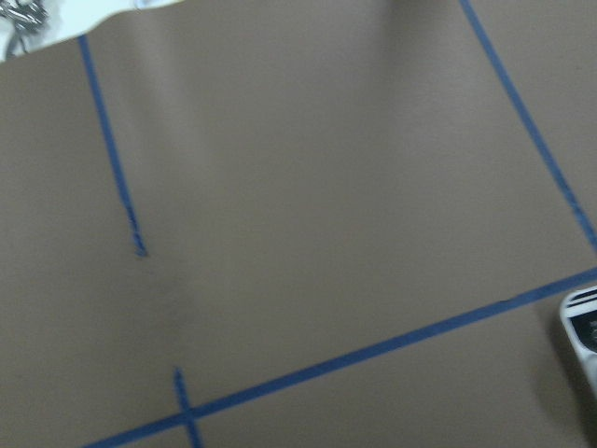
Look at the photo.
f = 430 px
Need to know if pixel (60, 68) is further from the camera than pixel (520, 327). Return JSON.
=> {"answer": true}
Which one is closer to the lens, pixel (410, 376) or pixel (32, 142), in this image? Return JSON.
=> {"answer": "pixel (410, 376)"}
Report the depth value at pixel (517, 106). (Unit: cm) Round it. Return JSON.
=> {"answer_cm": 42}
